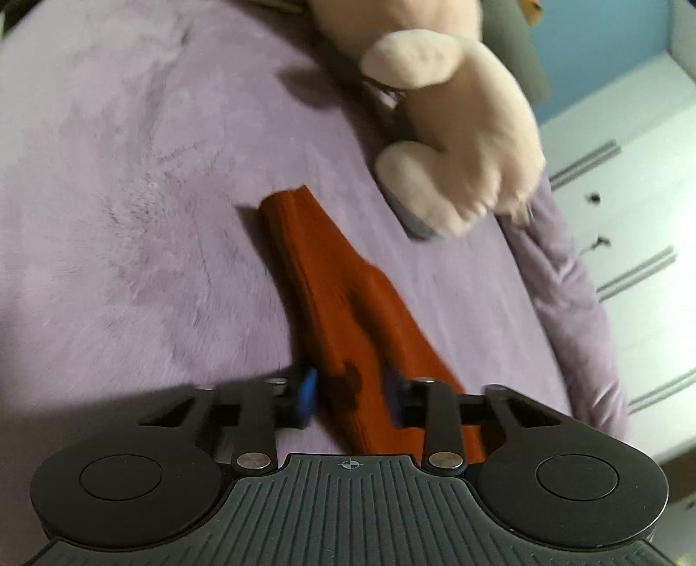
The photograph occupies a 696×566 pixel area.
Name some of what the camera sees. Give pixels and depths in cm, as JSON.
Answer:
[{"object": "pink plush toy", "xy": [452, 126], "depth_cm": 27.7}]

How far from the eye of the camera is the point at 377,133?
14.67 inches

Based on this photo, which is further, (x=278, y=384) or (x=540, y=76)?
(x=540, y=76)

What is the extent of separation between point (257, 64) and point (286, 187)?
0.155m

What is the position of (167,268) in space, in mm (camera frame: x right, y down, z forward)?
(-78, -8, 123)

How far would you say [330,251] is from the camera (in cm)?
17.5

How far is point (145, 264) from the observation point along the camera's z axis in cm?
11.5

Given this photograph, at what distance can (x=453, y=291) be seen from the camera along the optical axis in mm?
336

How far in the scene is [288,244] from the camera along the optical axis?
0.161 meters

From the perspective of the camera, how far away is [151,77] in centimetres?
14.5

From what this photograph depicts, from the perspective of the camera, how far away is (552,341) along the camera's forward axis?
69.4cm

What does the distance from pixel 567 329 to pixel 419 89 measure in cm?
68.3

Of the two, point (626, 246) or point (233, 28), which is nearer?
point (233, 28)

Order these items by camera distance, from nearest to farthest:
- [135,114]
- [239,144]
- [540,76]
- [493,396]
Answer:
[493,396]
[135,114]
[239,144]
[540,76]

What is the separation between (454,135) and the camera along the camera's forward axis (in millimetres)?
279

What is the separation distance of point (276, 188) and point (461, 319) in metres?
0.232

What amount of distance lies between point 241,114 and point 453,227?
0.723 ft

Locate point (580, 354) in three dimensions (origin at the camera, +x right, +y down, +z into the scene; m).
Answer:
(0.575, 0.170, 0.644)
